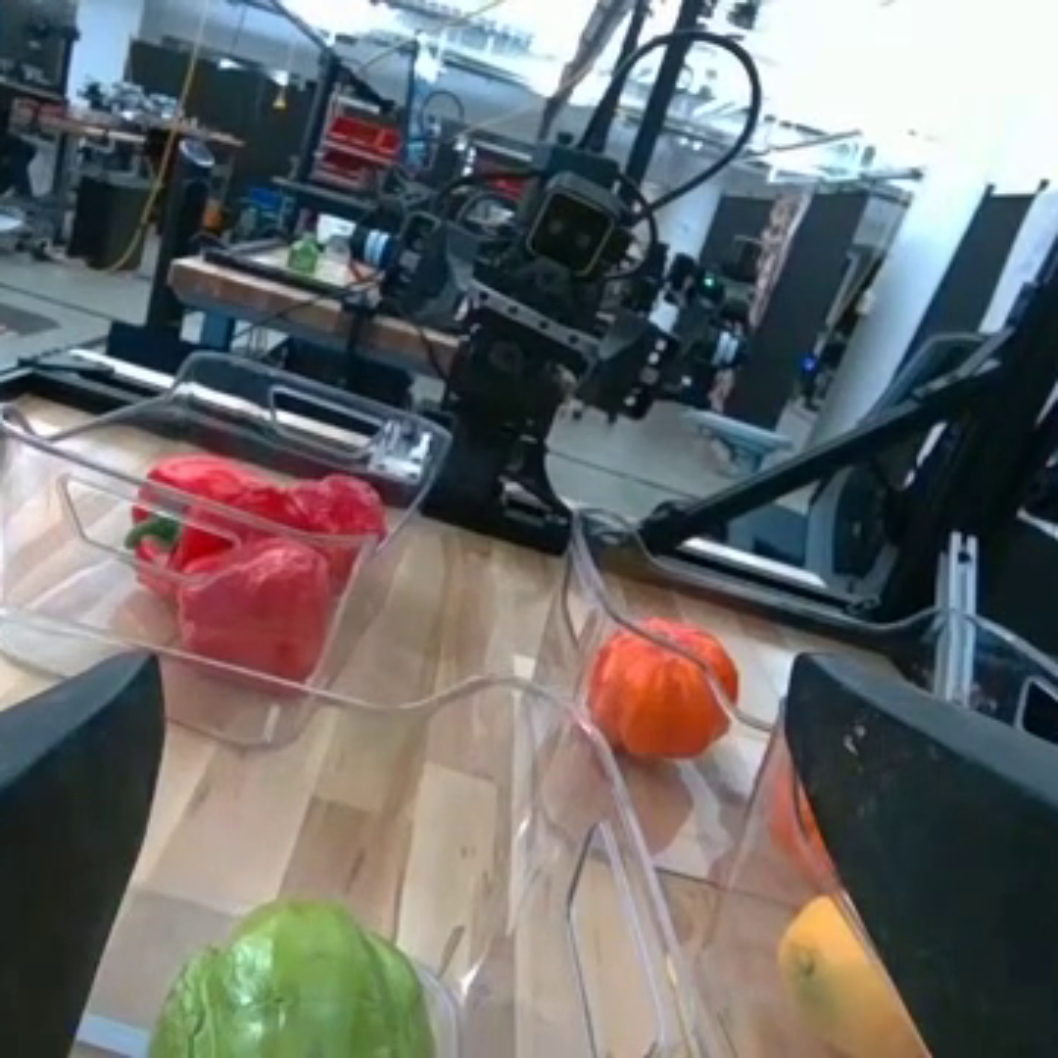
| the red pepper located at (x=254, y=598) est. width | 67 millimetres |
